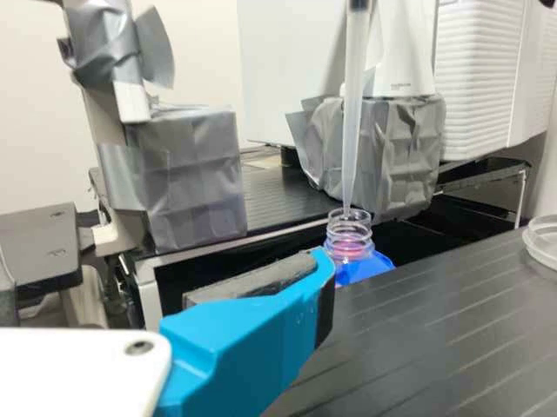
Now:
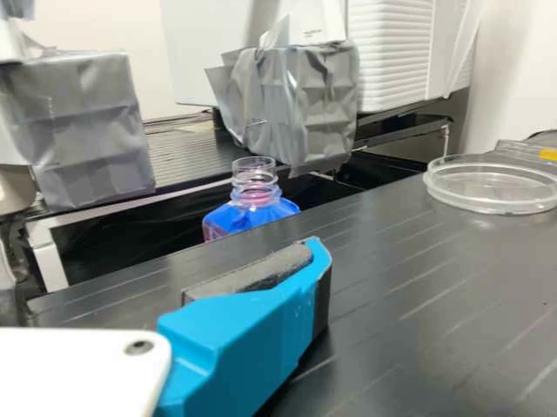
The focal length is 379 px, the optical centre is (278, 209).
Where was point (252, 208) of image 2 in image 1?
[345, 261]
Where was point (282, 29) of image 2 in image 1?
[367, 80]
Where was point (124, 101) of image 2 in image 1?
[228, 153]
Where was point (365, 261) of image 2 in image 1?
[483, 333]
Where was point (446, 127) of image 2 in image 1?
[523, 172]
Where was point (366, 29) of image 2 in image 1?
[453, 81]
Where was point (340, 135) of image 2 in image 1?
[422, 184]
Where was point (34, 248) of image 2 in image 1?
[139, 284]
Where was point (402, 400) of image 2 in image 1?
out of view
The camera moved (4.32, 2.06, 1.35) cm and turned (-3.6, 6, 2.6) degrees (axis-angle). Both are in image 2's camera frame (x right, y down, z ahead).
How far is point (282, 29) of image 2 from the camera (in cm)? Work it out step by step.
Match in image 1: (367, 80)
Lens distortion: small
Without the rotation = (367, 80) rotated by (3.6, -6, -2.6) degrees = (321, 52)
Shift in x = 321 - 282 = 39 px
Pixels from centre = 321 - 278 = 43 px
Depth = (focal length * move right - pixels from centre * move ahead) / shift = (379 * 4.32 - 43 * 1.35) / 39 = (1637.28 - 58.05) / 39 = 1579.23 / 39 = 40.5 cm
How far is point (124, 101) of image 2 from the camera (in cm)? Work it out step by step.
Match in image 1: (228, 153)
Lens distortion: small
Without the rotation = (228, 153) rotated by (3.6, -6, -2.6) degrees = (183, 130)
Shift in x = 183 - 124 = 59 px
Pixels from centre = 183 - 278 = -95 px
Depth = (focal length * move right - pixels from centre * move ahead) / shift = (379 * 4.32 - (-95) * 1.35) / 59 = (1637.28 - (-128.25)) / 59 = 1765.53 / 59 = 29.9 cm
